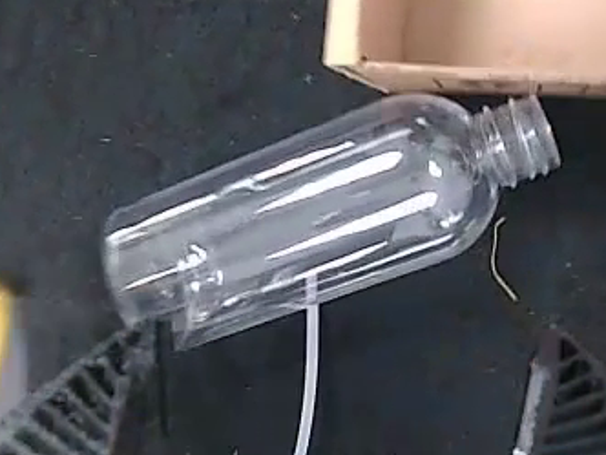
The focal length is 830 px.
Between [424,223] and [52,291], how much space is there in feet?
0.400

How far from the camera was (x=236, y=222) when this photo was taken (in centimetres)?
20.4

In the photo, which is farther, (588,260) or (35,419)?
(588,260)

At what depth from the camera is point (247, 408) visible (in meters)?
0.241

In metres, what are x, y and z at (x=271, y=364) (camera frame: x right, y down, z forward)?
(-0.009, 0.039, 0.238)

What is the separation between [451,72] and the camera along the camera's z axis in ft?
0.603

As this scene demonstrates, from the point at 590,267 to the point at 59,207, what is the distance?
152 mm

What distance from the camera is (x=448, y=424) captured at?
227mm

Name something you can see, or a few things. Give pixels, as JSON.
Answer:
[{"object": "clear plastic bottle", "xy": [309, 218]}]

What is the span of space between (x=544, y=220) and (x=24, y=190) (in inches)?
5.99

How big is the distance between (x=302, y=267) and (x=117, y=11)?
9.8 centimetres

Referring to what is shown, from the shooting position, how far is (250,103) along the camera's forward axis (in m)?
0.232

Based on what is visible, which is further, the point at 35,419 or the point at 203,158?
the point at 203,158

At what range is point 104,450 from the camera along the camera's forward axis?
101mm

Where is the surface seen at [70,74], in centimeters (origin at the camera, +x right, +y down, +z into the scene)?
(-7.0, -4.6, 24.5)

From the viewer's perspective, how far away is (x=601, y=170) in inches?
8.33

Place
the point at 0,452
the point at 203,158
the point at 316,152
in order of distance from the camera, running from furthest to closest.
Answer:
the point at 203,158 → the point at 316,152 → the point at 0,452

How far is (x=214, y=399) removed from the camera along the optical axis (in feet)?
0.797
